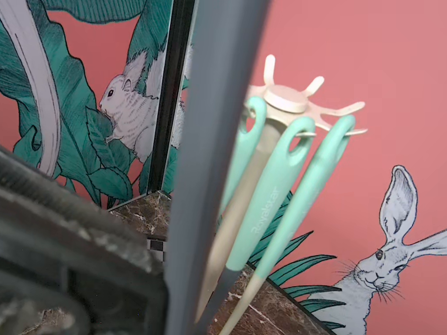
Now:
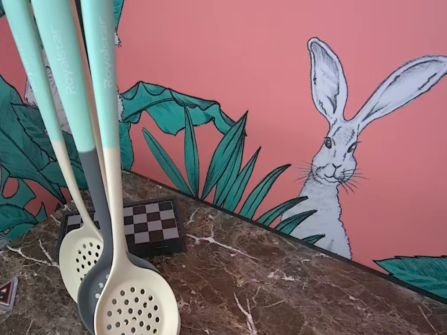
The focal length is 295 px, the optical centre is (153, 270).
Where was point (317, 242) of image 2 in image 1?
[335, 329]
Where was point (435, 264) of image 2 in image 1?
out of view
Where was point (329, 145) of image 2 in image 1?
[379, 257]
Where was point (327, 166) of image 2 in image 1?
[371, 273]
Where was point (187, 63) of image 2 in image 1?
hidden
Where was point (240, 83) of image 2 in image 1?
hidden
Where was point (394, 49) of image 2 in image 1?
out of view
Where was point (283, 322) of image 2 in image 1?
out of view
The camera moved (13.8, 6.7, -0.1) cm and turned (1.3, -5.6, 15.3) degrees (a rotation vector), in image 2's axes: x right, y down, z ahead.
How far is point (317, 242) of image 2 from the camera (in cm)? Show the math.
In image 1: (335, 329)
Lens distortion: small
Corrected for the turn = (335, 329) rotated by (-1.3, 5.6, -15.3) degrees = (389, 282)
Parallax in x = 389 − 317 = 72 px
Pixels from centre = 389 − 153 = 236 px
Depth = (focal length × move right − pixels from centre × move ahead) / parallax = (295 × 13.8 − 236 × (-0.1)) / 72 = (4071 − (-23.6)) / 72 = 4094.6 / 72 = 56.9 cm
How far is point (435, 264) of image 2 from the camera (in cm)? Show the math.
In image 1: out of view, so can't triangulate
Depth by eye ≈ 46.5 cm
